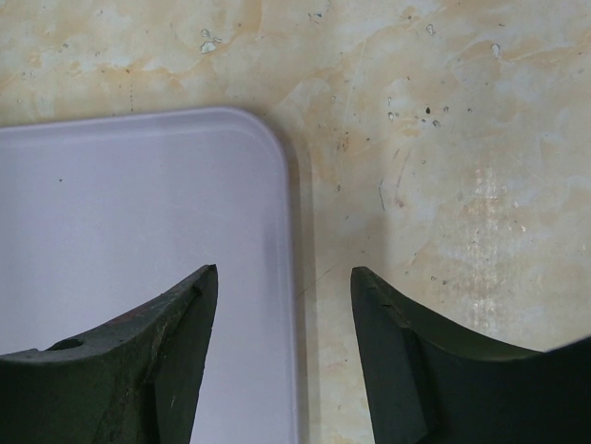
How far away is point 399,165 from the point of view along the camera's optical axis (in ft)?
0.588

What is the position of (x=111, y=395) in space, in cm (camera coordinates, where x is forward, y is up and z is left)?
(6.1, -2.9, 3.0)

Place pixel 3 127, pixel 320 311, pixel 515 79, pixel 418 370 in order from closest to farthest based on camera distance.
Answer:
1. pixel 418 370
2. pixel 515 79
3. pixel 320 311
4. pixel 3 127

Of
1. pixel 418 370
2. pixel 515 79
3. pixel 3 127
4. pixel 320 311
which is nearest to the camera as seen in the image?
pixel 418 370

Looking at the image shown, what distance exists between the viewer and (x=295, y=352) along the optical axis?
7.76 inches

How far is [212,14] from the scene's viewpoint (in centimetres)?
19.2

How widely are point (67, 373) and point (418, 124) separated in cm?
16.7

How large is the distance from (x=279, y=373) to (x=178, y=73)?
0.560ft

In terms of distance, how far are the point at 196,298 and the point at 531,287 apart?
0.151 metres

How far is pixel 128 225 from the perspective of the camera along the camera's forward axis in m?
0.214

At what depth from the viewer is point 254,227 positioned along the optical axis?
0.197m

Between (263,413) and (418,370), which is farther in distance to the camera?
(263,413)

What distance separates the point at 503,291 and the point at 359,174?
3.44 inches

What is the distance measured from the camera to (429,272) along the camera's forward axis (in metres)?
0.181

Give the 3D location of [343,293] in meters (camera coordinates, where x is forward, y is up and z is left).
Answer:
(0.192, -0.037, -0.024)

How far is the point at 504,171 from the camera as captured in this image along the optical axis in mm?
169

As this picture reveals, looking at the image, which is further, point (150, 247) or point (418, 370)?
point (150, 247)

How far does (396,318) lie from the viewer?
0.092 m

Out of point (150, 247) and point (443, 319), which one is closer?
point (443, 319)

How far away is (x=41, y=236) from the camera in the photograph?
229 millimetres

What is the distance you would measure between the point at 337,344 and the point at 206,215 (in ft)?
0.321

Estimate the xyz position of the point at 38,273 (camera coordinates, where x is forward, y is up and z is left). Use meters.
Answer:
(0.232, -0.033, 0.163)

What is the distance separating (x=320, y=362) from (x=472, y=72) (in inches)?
6.31
